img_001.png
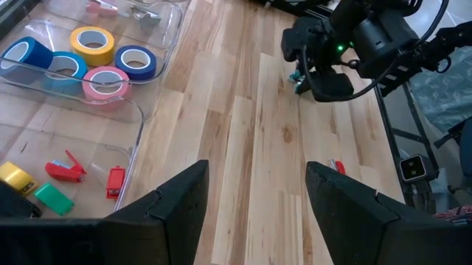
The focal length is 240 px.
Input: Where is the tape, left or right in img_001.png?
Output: left
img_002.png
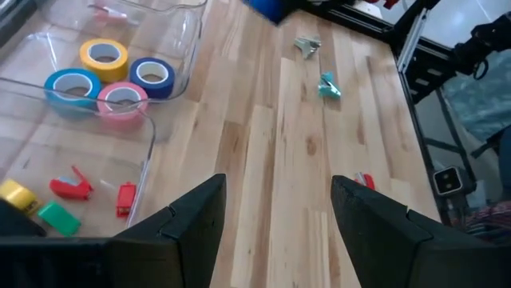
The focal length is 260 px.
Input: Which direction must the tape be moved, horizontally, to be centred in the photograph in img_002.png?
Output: right
